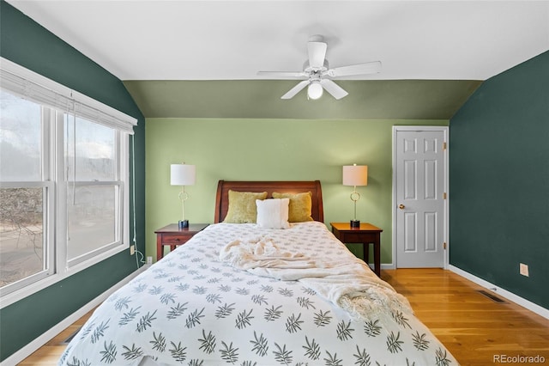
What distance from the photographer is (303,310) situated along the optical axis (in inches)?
48.5

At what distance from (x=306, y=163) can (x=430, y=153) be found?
73.4 inches

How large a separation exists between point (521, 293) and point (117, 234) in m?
4.73

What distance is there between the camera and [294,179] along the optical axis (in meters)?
3.83

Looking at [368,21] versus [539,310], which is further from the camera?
[539,310]

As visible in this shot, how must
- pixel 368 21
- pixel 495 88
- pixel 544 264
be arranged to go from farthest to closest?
pixel 495 88, pixel 544 264, pixel 368 21

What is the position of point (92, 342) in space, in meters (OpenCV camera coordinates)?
(-0.83, 0.73, 1.17)

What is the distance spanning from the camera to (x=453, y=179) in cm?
376

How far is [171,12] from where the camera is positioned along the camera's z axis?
76.5 inches

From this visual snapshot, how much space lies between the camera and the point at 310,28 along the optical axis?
2.14 meters

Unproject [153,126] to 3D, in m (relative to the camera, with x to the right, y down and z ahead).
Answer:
(-1.81, -0.84, 3.83)

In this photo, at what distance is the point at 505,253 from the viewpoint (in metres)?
2.93

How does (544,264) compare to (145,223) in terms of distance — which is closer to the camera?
(544,264)

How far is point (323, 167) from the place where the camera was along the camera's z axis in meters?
3.83

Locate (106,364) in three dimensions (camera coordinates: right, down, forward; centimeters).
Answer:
(-74, 80, 113)

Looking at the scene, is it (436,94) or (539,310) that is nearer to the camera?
(539,310)

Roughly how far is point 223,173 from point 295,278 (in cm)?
260

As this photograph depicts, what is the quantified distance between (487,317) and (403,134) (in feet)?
8.01

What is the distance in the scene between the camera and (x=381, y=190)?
12.7 feet

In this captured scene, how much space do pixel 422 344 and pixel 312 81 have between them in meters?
2.00

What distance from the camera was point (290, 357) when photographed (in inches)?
44.2

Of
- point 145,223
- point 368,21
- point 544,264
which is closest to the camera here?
point 368,21

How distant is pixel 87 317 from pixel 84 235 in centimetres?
81
